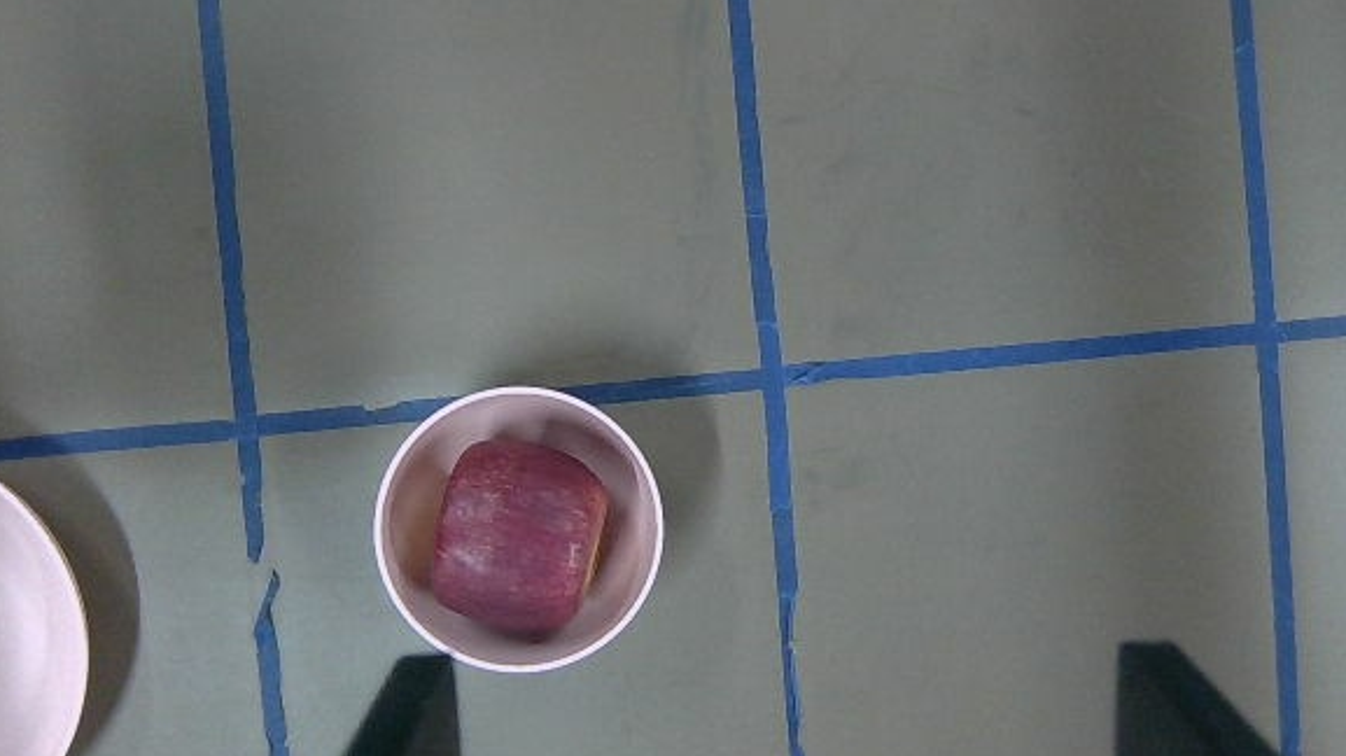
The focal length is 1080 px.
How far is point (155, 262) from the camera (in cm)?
50.2
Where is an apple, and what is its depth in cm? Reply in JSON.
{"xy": [521, 523], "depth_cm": 45.3}
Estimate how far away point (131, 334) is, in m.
0.502
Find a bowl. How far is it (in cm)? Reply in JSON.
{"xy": [547, 418], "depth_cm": 48.4}
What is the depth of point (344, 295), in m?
0.505
